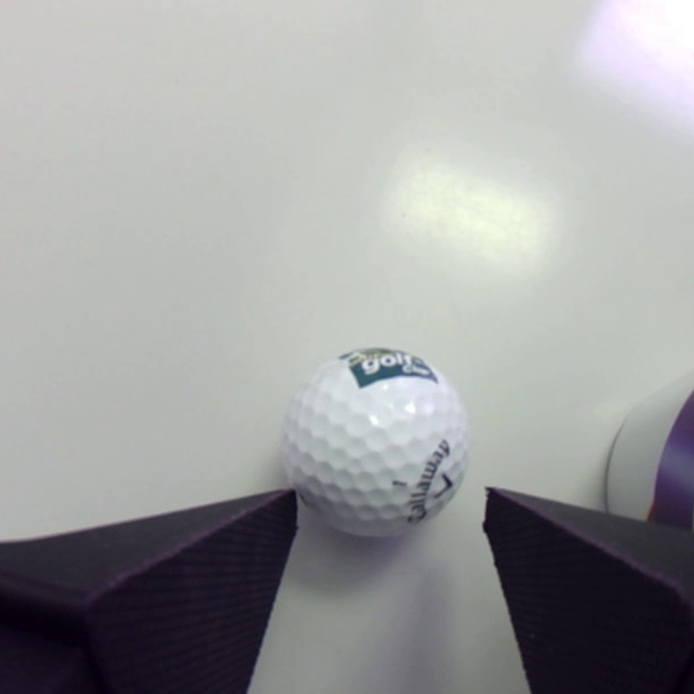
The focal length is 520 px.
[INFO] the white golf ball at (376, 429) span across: 4 cm
